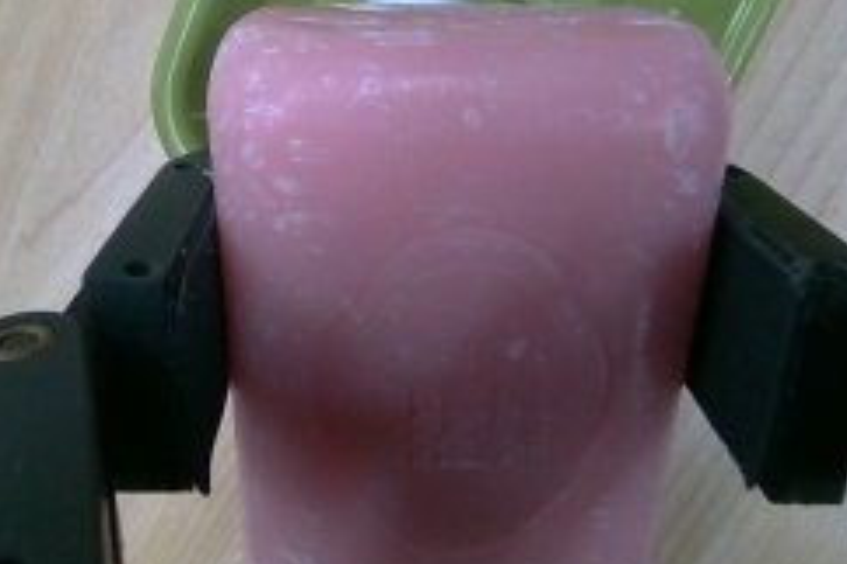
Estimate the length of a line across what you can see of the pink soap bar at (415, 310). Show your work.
Real span ≈ 5.0 cm
Opposite edges: (229, 310), (694, 310)
Span in pixels = 694 - 229 = 465 px
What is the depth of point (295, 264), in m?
0.08
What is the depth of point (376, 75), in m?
0.07
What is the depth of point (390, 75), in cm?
7.2
